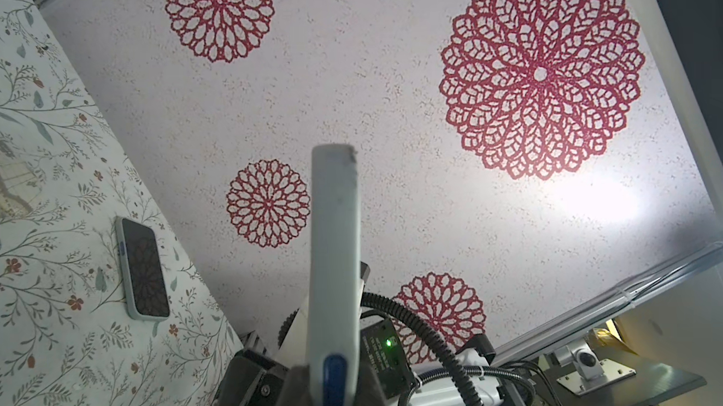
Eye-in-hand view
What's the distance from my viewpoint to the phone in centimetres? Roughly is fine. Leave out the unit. 55
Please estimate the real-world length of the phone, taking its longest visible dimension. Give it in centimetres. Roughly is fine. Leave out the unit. 14
